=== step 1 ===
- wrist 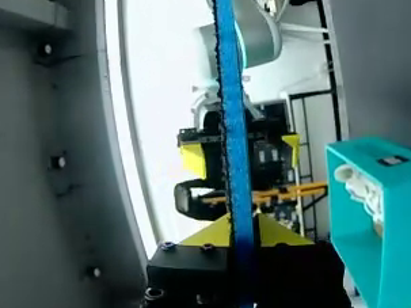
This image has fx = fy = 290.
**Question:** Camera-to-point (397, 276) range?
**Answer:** 0.4 meters.

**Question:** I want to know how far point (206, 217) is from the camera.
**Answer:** 2.6 meters.

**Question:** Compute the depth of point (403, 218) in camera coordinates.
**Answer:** 0.4 meters.

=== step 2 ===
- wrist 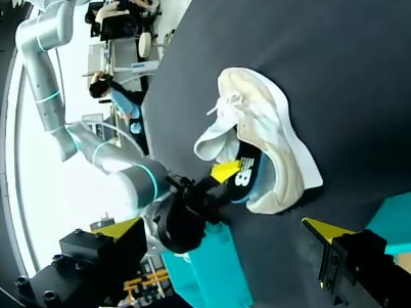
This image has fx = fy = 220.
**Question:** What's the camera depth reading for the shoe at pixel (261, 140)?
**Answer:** 0.3 meters.

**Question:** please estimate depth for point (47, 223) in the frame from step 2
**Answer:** 2.4 meters.

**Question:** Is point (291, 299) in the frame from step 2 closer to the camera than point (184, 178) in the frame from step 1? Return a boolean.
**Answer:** True

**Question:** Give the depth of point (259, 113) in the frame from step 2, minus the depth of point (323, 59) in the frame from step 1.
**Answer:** -2.6 meters.

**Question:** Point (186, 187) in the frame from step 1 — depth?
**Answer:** 2.6 meters.

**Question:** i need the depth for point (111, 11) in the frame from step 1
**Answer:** 2.9 meters.

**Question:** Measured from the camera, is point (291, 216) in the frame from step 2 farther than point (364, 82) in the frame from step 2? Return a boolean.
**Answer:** True

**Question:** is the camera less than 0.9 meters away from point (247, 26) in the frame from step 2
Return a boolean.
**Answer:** True

